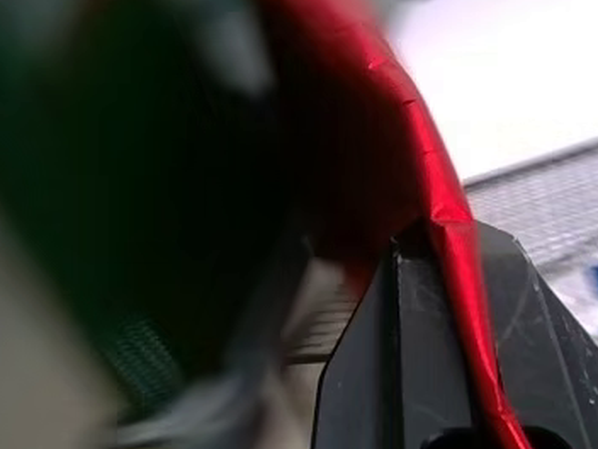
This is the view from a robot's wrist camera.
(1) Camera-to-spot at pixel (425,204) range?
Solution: Estimated at 8.1 centimetres.
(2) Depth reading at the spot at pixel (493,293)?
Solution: It's 7.0 centimetres away.
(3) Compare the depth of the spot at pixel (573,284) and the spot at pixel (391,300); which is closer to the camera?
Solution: The spot at pixel (391,300), I think.
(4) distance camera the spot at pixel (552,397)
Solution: Depth: 6.1 centimetres.
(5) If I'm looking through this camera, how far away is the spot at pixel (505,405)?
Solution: Its depth is about 6.1 centimetres.
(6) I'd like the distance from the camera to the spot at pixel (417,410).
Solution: That's 6.1 centimetres.
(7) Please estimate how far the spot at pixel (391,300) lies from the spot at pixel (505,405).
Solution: Around 1.8 centimetres, point to point.
